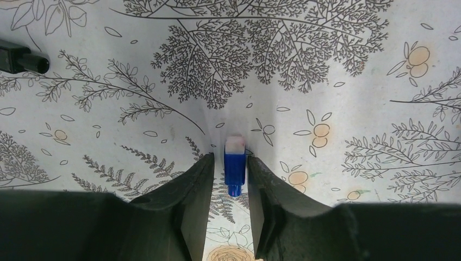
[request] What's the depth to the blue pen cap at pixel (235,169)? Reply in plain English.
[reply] Maybe 14.6 cm.
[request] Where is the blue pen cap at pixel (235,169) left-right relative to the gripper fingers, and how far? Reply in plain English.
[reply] Just about 0.4 cm right.
